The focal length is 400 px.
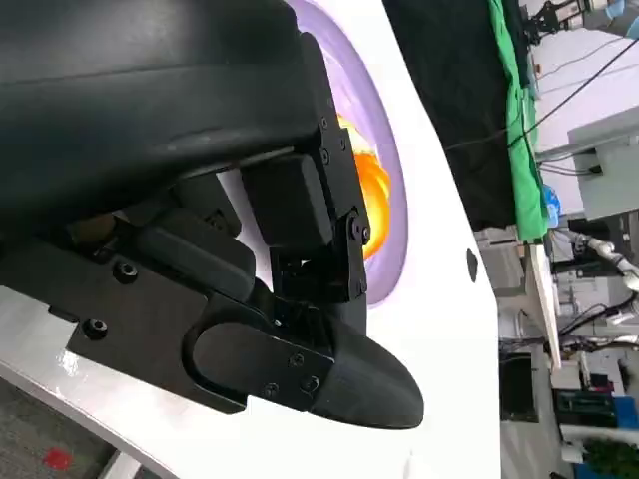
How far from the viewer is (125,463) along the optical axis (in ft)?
2.414

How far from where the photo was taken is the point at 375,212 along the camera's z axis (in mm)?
290
